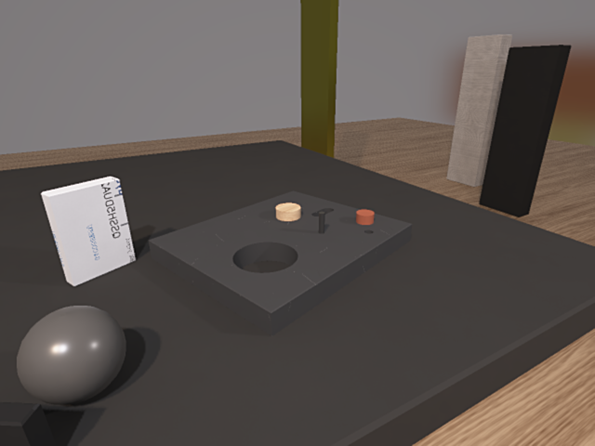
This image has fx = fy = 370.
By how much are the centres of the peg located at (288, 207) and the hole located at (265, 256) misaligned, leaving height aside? roughly 7.3 cm
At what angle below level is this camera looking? roughly 23°
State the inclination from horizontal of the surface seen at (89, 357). roughly 65°
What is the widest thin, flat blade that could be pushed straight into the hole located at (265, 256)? roughly 4.4 cm
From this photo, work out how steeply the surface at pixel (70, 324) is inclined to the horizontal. roughly 20°
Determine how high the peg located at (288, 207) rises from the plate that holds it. roughly 0.8 cm
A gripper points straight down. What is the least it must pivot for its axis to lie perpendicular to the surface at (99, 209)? roughly 90°
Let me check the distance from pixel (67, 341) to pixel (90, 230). roughly 11.8 cm
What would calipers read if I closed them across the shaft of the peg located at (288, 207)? roughly 2.1 cm
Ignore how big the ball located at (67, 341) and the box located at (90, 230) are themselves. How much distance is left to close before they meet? roughly 7.8 cm
